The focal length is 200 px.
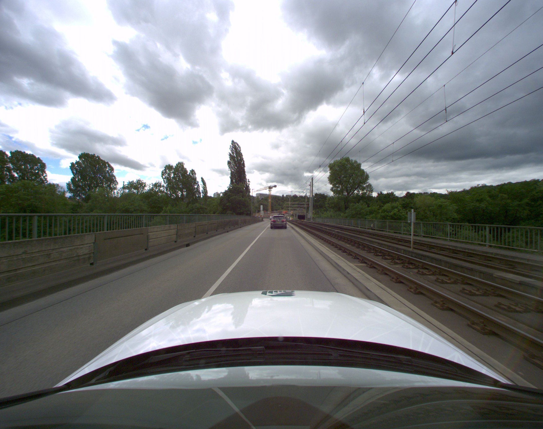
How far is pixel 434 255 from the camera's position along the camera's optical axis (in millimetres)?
6627

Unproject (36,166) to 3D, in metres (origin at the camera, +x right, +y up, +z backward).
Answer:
(-85.16, 16.43, -72.38)

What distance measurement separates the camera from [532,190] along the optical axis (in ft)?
193

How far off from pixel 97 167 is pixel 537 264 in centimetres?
10658

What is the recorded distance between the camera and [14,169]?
6512cm

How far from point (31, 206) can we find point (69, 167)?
23.2 metres

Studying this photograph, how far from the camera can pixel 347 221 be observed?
2794cm

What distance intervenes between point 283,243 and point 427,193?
79.3m

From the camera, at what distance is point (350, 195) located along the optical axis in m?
78.8

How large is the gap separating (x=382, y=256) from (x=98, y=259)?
8.70 metres

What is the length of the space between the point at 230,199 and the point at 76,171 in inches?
2696

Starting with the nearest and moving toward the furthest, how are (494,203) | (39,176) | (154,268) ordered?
1. (154,268)
2. (494,203)
3. (39,176)

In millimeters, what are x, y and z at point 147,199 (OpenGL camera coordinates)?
(-44234, 4854, -70480)

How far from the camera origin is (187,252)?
8.20 metres

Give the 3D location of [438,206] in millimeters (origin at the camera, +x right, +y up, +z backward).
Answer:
(46938, 1818, -58335)

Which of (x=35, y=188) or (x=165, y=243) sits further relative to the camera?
(x=35, y=188)

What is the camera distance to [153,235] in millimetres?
7638

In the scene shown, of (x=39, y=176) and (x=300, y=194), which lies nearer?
(x=300, y=194)

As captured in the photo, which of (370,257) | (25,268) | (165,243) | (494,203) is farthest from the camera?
(494,203)

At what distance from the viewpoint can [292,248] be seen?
8.85 m

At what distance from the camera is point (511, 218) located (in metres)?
60.9

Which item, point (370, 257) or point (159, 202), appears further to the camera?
point (159, 202)

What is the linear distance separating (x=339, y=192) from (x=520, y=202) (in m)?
48.5
